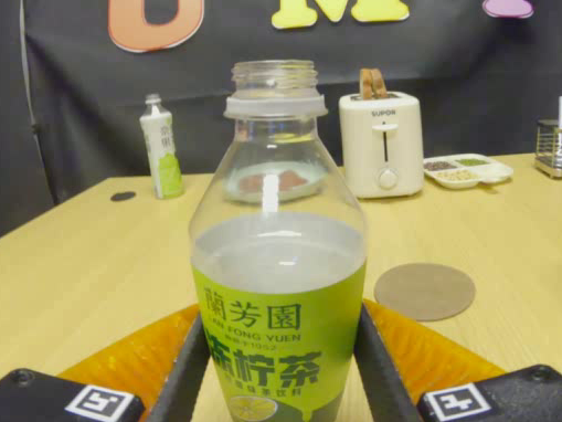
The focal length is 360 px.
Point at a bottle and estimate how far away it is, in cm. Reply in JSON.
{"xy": [277, 221], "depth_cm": 9.9}
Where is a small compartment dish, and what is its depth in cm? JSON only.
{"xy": [458, 171], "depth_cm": 56.7}
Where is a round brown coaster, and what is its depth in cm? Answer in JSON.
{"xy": [424, 289], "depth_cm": 28.3}
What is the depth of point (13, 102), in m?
0.714
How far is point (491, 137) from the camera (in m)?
0.794
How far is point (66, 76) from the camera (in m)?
0.785
